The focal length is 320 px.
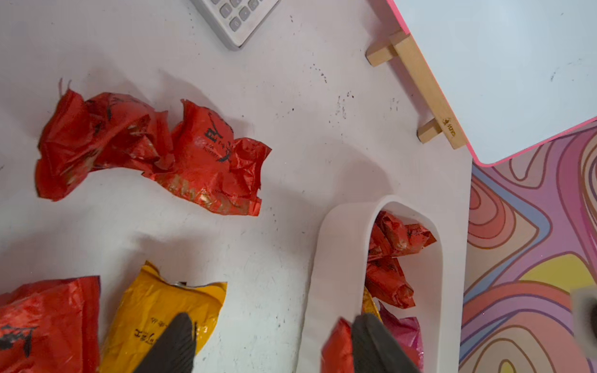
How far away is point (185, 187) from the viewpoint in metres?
0.200

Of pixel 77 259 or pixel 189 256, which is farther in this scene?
pixel 189 256

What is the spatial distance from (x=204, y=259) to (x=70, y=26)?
16.6 centimetres

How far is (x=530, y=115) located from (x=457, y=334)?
34.6cm

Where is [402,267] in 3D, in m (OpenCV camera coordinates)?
(0.122, 0.088, 0.410)

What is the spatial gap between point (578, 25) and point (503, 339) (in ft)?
1.596

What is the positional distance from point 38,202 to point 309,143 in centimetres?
22.3

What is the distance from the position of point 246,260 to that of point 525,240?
23.35 inches

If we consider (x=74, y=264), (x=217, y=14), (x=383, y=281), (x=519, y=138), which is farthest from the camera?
(x=519, y=138)

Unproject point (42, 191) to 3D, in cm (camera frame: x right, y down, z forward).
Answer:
(-10.7, 0.2, 12.6)

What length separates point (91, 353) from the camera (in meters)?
0.146

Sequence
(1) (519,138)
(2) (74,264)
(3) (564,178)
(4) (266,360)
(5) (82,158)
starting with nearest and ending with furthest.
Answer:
(5) (82,158), (2) (74,264), (4) (266,360), (1) (519,138), (3) (564,178)

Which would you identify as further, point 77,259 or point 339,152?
point 339,152

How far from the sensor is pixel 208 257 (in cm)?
24.0

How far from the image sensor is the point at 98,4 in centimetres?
17.9

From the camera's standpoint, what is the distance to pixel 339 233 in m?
0.300

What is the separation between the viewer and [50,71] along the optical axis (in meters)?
0.163

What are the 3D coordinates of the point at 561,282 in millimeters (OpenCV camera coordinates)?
(434, 144, 592)

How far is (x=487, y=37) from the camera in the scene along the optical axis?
0.376 m

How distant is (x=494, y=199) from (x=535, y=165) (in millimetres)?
92

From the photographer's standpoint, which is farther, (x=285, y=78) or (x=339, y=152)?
(x=339, y=152)

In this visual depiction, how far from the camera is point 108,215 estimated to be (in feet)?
0.622

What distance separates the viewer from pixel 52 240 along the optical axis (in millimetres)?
169
